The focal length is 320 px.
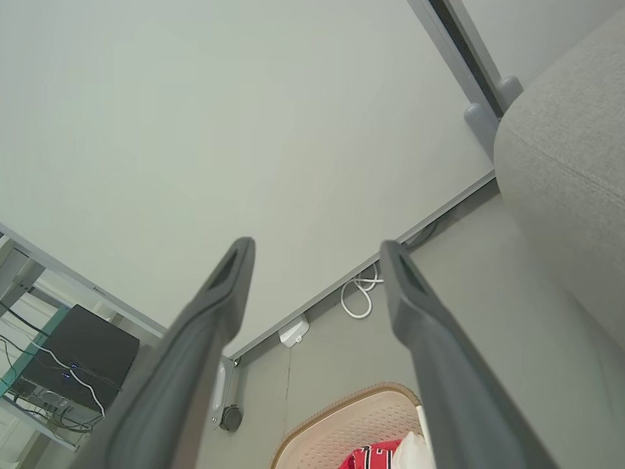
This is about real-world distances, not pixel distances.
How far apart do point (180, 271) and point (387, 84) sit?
0.65 meters

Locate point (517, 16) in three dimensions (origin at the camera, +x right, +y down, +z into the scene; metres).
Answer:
(0.371, -0.396, 0.545)

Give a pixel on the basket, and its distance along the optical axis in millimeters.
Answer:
(355,417), 505 millimeters

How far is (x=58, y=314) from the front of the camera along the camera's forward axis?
175.7cm

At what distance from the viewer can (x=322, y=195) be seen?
0.72m

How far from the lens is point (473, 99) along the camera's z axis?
62.3 cm

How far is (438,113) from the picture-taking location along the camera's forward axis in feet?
2.08

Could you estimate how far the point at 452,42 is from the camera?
56.9cm

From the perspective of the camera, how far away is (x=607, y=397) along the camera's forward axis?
1.277 feet

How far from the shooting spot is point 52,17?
1.723 feet

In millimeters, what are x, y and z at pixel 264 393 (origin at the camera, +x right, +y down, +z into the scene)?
(-136, 446, 891)

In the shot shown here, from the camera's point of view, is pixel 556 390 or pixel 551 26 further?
pixel 551 26

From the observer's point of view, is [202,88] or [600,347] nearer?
[600,347]

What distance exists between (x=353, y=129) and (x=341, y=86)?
3.32 inches

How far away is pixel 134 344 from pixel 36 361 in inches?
24.93

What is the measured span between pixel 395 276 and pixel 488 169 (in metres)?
0.73

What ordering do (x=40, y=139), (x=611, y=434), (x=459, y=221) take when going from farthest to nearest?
(x=459, y=221) > (x=40, y=139) > (x=611, y=434)

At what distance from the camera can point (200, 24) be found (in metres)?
0.54
